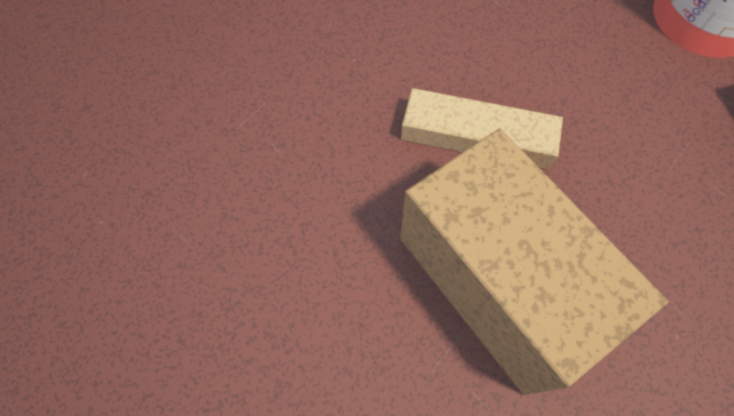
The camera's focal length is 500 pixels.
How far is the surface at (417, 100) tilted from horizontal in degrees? 0
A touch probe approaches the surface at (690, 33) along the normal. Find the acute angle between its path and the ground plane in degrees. 0
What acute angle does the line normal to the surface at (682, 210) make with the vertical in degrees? 0
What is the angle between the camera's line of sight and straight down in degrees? 23
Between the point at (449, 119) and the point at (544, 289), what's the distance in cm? 10
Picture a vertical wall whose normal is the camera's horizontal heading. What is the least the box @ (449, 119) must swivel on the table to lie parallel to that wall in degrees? 14
